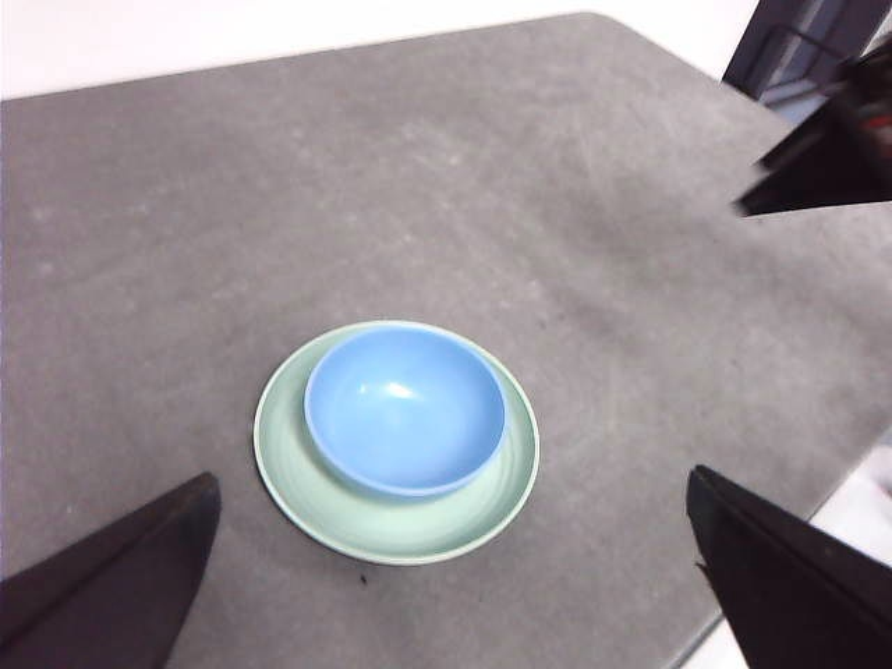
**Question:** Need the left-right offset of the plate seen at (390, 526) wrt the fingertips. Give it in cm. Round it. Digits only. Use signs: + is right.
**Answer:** -4

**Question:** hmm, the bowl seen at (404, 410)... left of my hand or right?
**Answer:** left

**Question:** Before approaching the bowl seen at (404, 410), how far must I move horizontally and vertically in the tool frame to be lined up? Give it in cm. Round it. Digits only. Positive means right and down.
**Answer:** -4, 15

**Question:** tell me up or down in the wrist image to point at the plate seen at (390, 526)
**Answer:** down

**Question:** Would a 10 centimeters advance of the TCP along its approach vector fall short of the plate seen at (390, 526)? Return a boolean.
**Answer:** true

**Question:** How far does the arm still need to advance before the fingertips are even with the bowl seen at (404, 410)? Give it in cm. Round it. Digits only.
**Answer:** 33

